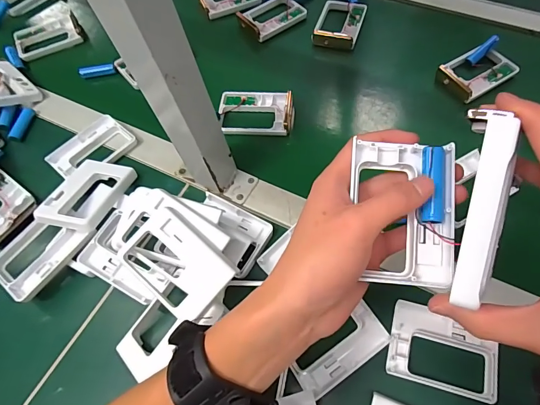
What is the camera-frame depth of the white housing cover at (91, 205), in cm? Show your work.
Opposite edges: (34, 218), (136, 173)
Physical size across the view ≈ 12.6 cm
Size in pixels = sqrt((136 - 34)^2 + (218 - 173)^2) = 111 px
Focal length ≈ 370 px
Depth = focal length * physical size / size in pixels = 370 * 12.6 / 111 = 42.0 cm
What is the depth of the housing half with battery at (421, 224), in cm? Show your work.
Opposite edges: (402, 144), (402, 285)
Physical size across the view ≈ 9.1 cm
Size in pixels = 285 - 144 = 141 px
Depth = focal length * physical size / size in pixels = 370 * 9.1 / 141 = 23.9 cm
